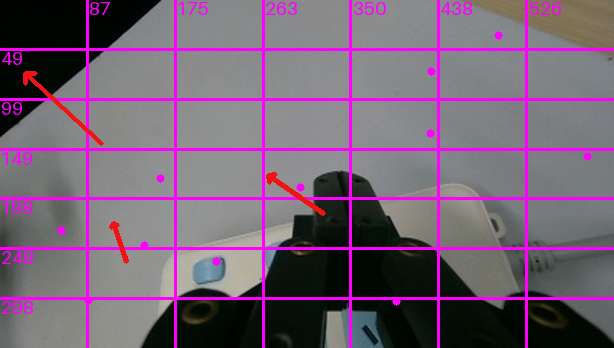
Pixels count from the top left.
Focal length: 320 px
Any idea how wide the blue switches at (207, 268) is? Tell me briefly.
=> roughly 1.2 centimetres
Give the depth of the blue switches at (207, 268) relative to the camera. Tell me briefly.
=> Somewhere near 16.3 centimetres.
